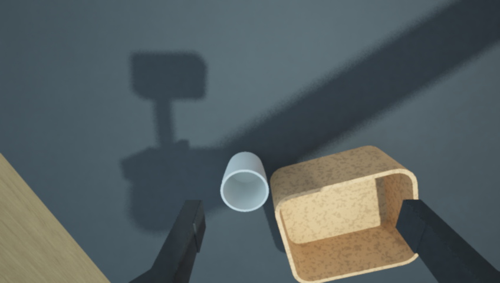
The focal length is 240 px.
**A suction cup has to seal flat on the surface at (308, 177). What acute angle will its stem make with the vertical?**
90 deg.

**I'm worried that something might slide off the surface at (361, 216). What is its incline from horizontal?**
0 deg.

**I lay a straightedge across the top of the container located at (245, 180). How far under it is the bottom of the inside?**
5 cm.

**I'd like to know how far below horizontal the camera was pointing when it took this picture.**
70 deg.

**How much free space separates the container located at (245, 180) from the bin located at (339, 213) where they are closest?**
1 cm.

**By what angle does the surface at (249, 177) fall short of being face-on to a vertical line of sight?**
0 deg.

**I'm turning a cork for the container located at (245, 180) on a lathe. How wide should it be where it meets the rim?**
4 cm.

